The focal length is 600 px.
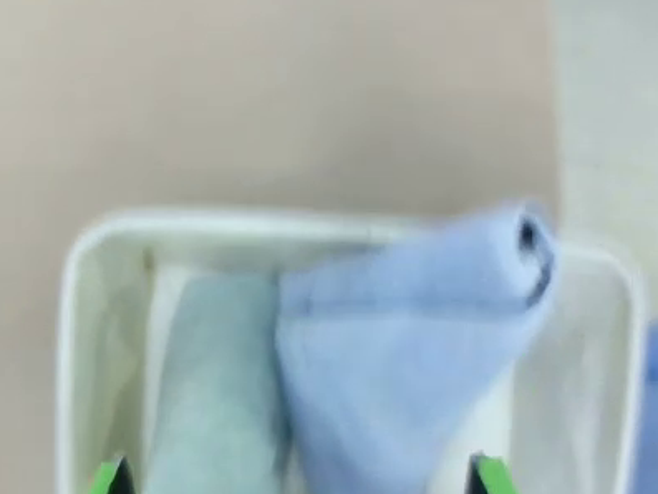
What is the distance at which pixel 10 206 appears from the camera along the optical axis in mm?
392

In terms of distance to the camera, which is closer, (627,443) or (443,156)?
(627,443)

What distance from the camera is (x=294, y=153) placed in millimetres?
415

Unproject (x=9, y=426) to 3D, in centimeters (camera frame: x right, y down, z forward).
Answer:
(-22.8, 12.5, 37.3)

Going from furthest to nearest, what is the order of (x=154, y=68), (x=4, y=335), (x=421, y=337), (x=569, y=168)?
(x=569, y=168), (x=154, y=68), (x=4, y=335), (x=421, y=337)

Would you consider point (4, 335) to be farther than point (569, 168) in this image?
No

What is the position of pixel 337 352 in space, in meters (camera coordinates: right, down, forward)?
(0.004, 0.051, 0.288)

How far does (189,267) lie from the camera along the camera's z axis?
38.9cm

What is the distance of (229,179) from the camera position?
1.342ft

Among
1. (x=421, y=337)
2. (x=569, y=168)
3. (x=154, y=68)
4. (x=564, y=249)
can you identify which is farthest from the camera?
(x=569, y=168)

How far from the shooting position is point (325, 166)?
416mm

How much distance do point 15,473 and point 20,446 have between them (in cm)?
2.1

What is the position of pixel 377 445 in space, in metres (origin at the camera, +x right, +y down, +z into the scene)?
(0.025, 0.098, 0.289)

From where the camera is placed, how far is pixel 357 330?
0.919 ft

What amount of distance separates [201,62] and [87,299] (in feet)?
0.723

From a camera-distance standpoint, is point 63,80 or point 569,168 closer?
point 63,80

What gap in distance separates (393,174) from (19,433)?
1.065ft

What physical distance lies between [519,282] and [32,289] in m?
0.327

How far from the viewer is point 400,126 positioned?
1.394 feet

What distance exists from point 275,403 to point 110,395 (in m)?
0.092

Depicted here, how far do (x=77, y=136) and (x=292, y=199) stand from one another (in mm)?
163

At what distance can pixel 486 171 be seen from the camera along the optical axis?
42.7 centimetres

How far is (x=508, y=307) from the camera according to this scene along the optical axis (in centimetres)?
22.5
